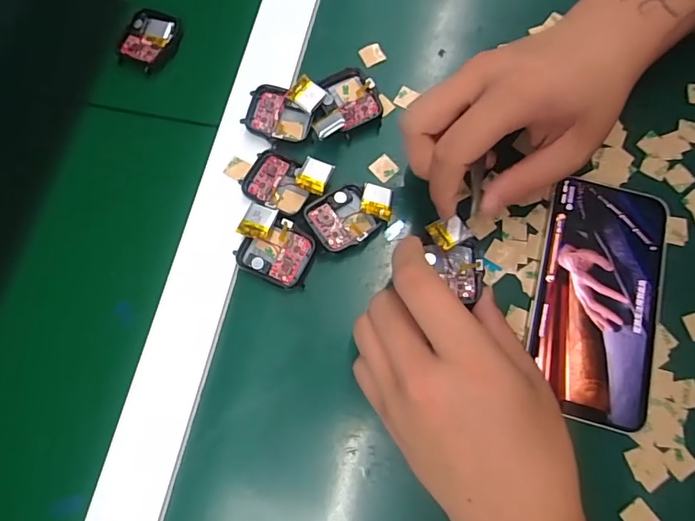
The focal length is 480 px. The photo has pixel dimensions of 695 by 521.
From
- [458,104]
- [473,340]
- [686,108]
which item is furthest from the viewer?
[686,108]

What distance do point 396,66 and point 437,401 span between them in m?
0.236

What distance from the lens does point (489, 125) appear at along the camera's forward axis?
23.8cm

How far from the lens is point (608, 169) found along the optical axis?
1.030 ft

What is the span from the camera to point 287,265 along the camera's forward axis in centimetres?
29.1

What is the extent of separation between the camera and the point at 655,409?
275 millimetres

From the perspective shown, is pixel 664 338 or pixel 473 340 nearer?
pixel 473 340

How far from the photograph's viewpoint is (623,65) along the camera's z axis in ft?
0.833

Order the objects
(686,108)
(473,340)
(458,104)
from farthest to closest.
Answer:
1. (686,108)
2. (458,104)
3. (473,340)

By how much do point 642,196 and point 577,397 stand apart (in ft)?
0.448

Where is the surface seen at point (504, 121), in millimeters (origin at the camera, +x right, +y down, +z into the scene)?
(78, -69, 236)

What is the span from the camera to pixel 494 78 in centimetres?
23.9

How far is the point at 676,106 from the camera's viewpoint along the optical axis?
0.332m

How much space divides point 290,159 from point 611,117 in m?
0.191

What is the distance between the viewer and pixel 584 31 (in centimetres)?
25.4

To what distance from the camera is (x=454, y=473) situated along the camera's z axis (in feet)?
0.721

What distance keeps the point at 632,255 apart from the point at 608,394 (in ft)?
0.284

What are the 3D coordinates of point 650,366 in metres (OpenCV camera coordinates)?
(0.176, 0.061, 0.278)

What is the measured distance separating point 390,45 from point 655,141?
0.193 metres

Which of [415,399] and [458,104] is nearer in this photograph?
[415,399]

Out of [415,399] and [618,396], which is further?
[618,396]

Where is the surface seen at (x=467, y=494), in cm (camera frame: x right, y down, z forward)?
(5.4, 10.7, 21.8)

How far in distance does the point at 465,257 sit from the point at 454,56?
0.153 metres
